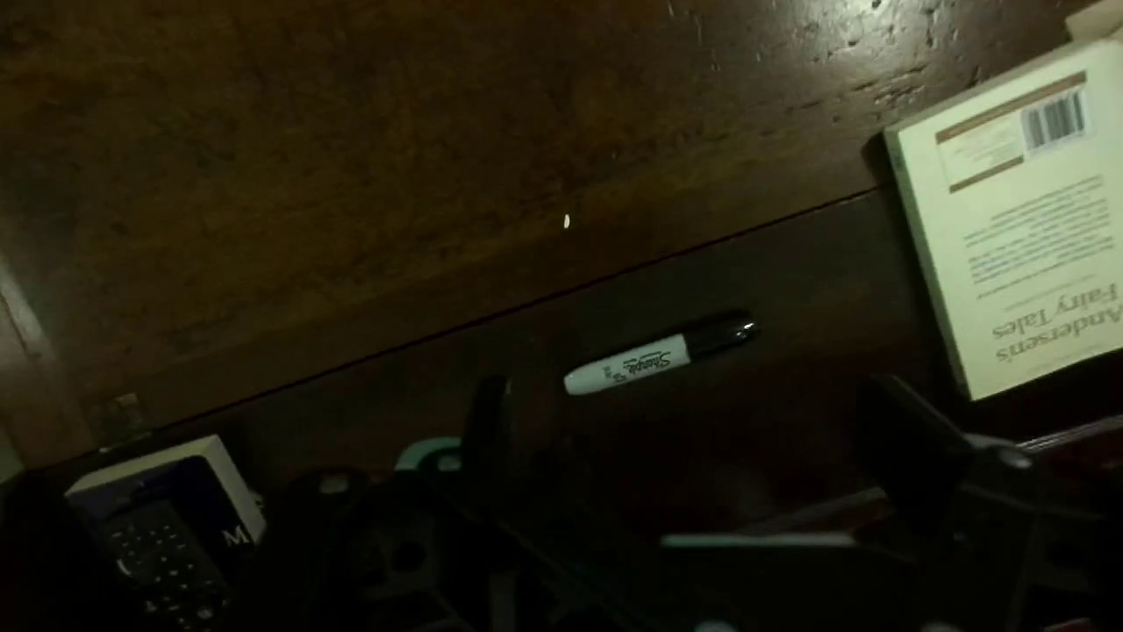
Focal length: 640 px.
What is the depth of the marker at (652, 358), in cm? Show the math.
Real size ≈ 14.0 cm
Edges: (565, 387), (755, 325)
Apparent size = sqrt((755 - 565)^2 + (387 - 325)^2) = 200 px
Depth = focal length * real size / apparent size = 640 * 14.0 / 200 = 44.8 cm
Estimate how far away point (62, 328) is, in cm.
44.9
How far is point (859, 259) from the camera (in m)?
0.439
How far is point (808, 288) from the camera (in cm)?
44.4
